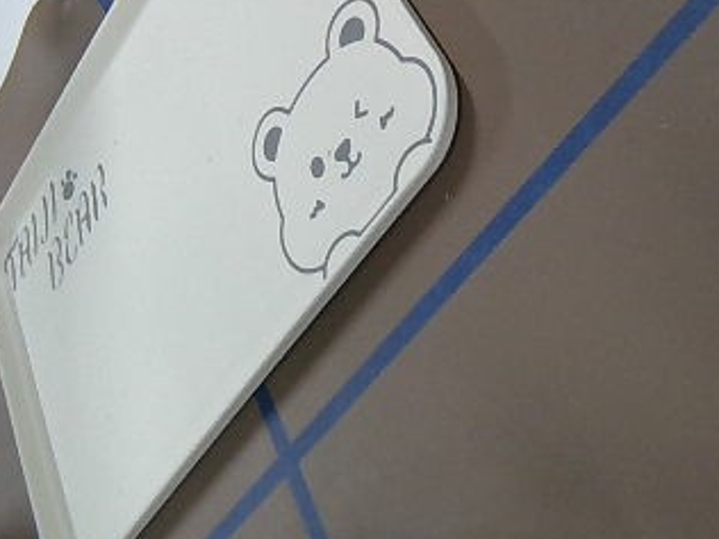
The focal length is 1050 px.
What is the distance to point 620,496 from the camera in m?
0.341

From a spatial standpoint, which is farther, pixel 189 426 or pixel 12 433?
pixel 12 433

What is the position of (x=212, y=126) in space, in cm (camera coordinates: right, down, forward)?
(-7.5, -7.4, 54.4)

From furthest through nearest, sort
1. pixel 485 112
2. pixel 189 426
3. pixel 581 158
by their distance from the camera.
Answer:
pixel 189 426, pixel 485 112, pixel 581 158

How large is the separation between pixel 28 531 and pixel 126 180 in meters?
0.219

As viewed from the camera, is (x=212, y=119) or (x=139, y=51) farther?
(x=139, y=51)

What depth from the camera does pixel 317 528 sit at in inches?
17.89

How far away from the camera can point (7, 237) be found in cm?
71.9

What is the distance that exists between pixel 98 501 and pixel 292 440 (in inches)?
6.60

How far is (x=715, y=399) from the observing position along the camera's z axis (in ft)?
1.045

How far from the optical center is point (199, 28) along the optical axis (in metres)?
0.566

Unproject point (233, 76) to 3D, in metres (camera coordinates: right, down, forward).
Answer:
(-0.064, -0.098, 0.535)

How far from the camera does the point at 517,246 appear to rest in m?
0.384

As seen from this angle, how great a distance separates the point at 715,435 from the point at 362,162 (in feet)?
0.646

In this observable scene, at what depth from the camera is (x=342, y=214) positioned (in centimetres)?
45.8

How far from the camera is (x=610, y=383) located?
0.348m

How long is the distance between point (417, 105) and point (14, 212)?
0.379 meters

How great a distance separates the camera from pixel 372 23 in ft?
1.494

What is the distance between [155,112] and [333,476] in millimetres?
245

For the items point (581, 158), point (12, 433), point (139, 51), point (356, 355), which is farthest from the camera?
point (12, 433)

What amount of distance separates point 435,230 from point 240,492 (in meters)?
0.166

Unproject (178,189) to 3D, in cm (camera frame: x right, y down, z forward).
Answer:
(-9.5, -4.2, 56.3)

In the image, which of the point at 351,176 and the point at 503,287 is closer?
the point at 503,287
